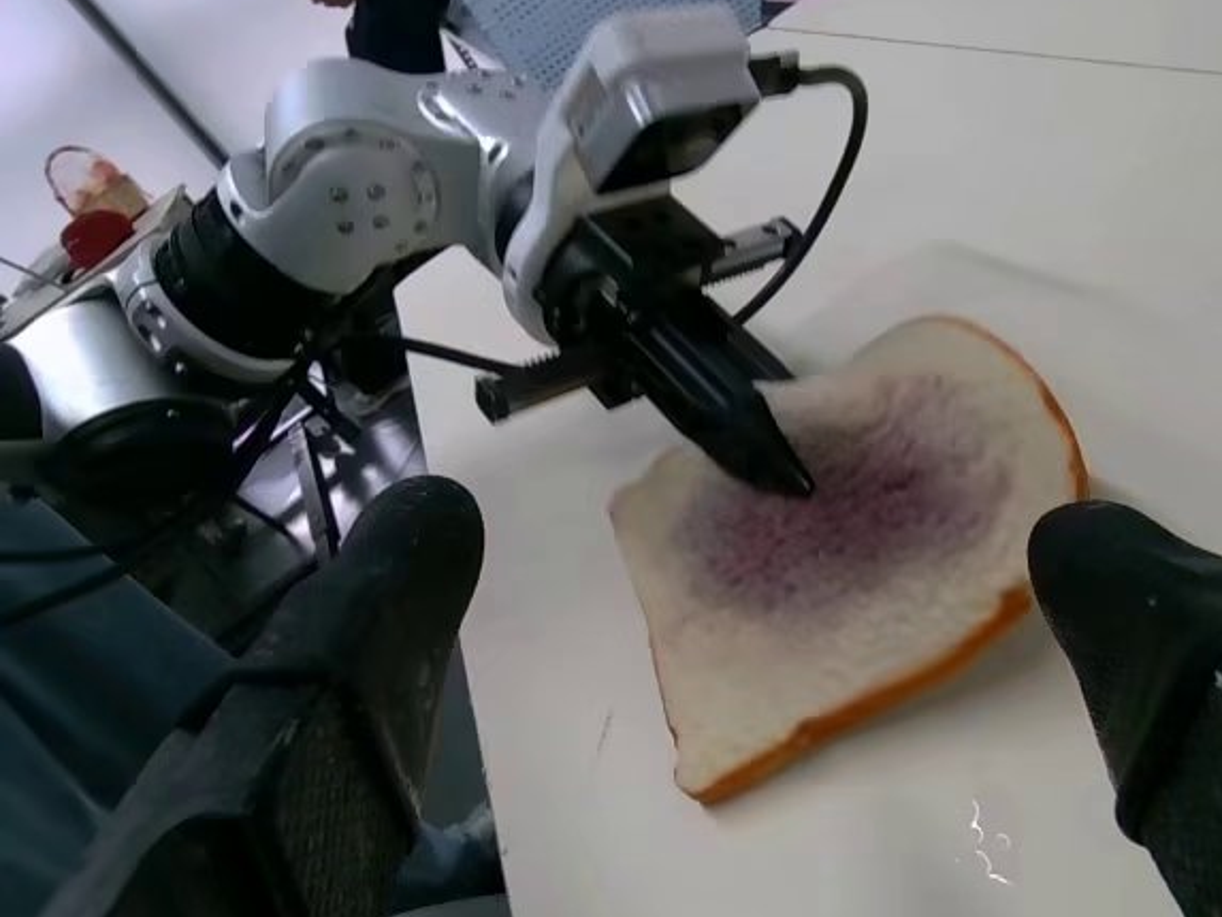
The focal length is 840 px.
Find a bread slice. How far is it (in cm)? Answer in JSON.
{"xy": [798, 617], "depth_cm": 24.9}
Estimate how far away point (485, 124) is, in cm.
29.2
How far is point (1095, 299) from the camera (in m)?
0.295
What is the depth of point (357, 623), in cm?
7.0
